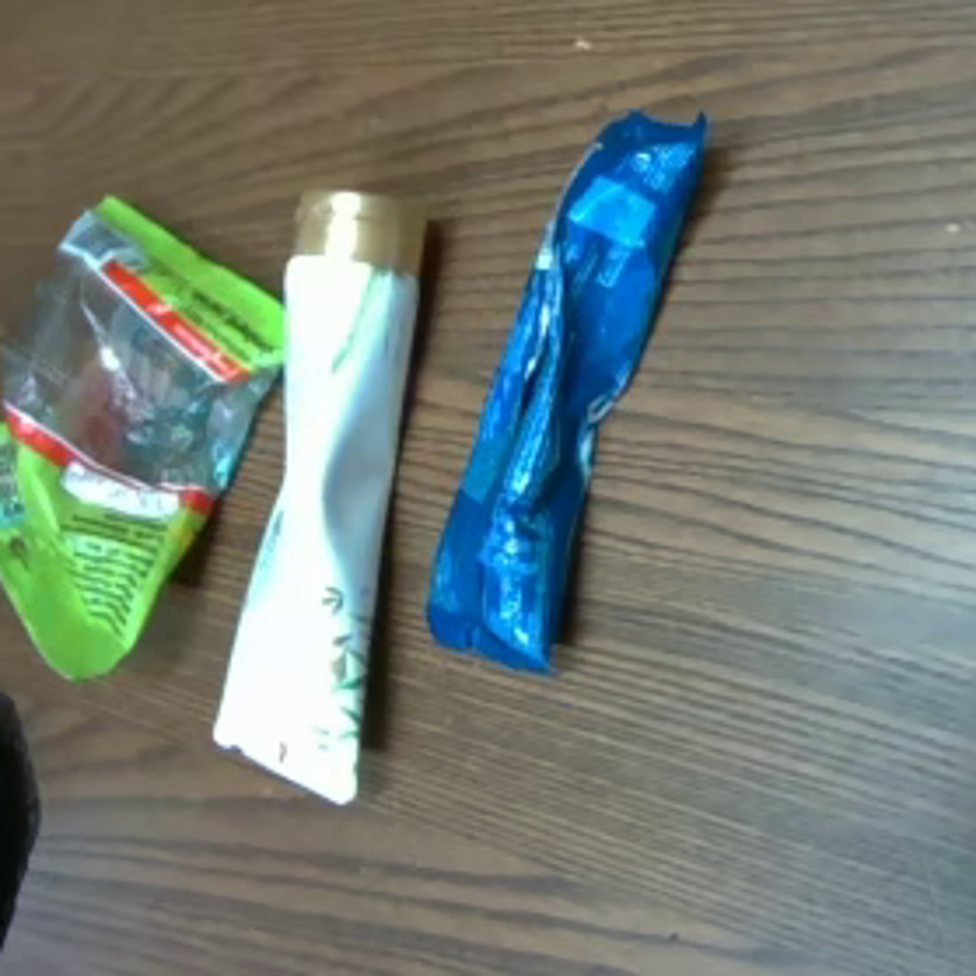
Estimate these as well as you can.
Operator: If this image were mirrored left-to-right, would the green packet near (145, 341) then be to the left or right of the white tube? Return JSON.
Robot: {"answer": "right"}
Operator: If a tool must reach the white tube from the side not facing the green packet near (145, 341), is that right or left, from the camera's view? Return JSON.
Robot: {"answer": "right"}
